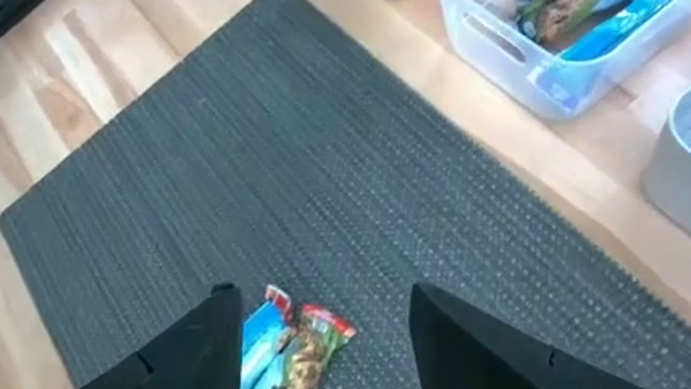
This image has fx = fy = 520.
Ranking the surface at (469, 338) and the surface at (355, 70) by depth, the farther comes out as the surface at (355, 70).
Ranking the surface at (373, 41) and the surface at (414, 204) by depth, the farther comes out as the surface at (373, 41).
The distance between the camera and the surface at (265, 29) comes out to 19.1 in.
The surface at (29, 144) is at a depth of 19.4 in.
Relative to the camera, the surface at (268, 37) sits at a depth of 19.0 in.
